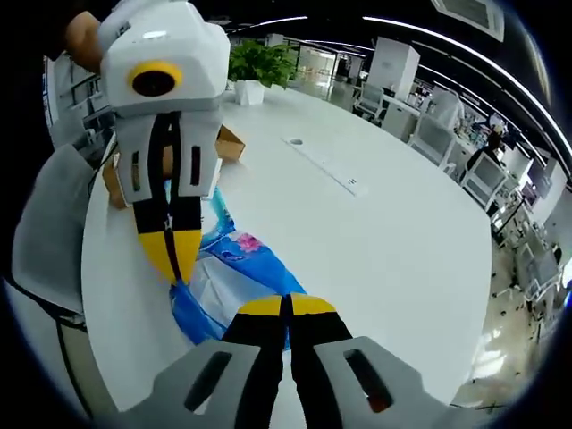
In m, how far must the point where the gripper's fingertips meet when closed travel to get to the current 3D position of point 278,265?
0.025

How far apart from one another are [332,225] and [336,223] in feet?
0.036

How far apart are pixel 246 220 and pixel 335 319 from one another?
25.0cm

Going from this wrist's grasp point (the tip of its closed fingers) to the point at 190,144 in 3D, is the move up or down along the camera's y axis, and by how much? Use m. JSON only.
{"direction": "up", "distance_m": 0.100}

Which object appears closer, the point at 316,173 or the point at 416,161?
the point at 316,173

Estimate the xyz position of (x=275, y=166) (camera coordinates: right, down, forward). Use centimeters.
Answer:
(-2.5, -10.2, 42.2)

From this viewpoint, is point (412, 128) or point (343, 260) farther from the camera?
point (412, 128)

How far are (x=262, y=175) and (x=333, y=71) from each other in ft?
21.654

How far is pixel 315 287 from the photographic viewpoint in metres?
0.238

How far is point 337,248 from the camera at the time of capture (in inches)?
11.34

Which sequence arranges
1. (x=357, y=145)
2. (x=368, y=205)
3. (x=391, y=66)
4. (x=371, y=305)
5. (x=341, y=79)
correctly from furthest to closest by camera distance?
(x=341, y=79) > (x=391, y=66) > (x=357, y=145) > (x=368, y=205) > (x=371, y=305)

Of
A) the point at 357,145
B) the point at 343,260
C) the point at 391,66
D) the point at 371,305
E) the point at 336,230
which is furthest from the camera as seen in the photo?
the point at 391,66

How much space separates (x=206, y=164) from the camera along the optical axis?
116 mm

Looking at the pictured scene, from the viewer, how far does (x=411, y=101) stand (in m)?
3.694

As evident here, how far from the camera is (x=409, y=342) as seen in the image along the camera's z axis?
7.04 inches

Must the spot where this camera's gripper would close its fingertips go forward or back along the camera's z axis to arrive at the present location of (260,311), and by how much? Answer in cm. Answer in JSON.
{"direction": "back", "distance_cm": 4.5}

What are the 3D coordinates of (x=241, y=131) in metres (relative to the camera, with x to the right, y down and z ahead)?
(-0.142, -0.250, 0.544)

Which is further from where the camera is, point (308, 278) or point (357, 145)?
point (357, 145)

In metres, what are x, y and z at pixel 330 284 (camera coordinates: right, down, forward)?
(0.060, 0.102, 0.243)

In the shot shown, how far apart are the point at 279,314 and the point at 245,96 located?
2.894 feet

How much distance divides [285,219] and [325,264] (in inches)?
3.99

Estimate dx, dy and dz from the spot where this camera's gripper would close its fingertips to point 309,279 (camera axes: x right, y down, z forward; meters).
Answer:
(0.020, 0.038, 0.118)

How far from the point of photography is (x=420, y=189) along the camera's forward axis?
1.501ft

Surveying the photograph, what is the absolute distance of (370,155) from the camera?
1.806 ft

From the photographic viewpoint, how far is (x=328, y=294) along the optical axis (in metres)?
0.232

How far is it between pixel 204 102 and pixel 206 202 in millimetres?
197

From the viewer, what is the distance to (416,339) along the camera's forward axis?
0.182 meters
